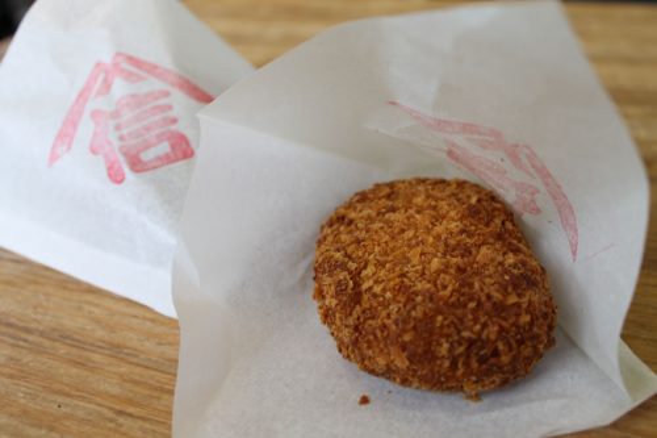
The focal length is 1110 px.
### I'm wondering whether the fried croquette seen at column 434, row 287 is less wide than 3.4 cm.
nope

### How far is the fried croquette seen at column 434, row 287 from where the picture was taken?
It's 35.1 cm away.

